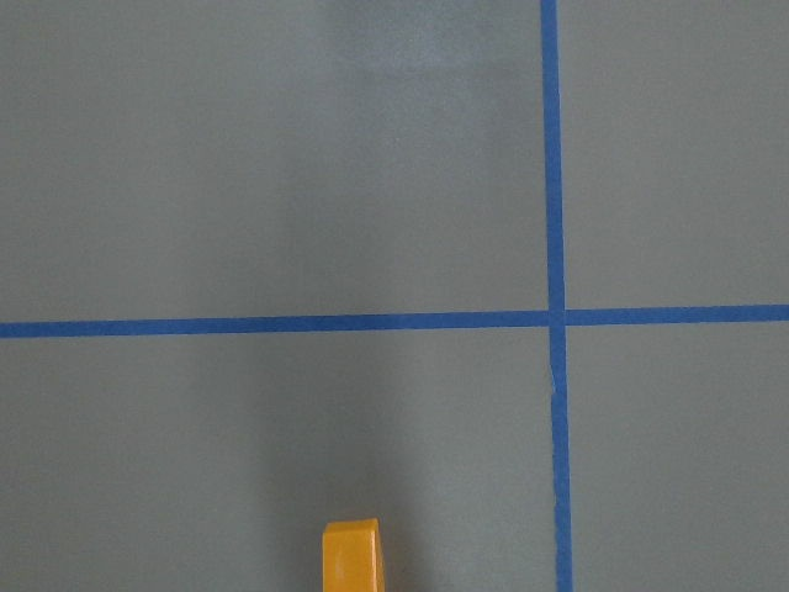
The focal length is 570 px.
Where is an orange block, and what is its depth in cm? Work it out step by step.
Position in the image: (351, 543)
Edges: (323, 555), (381, 555)
Span in the image = 381 - 323 = 58 px
Real span ≈ 3.4 cm
Depth = focal length * real span / span in the image = 570 * 3.4 / 58 = 33.4 cm
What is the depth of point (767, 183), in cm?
34.6
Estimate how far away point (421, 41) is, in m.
0.36
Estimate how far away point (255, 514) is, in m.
0.36
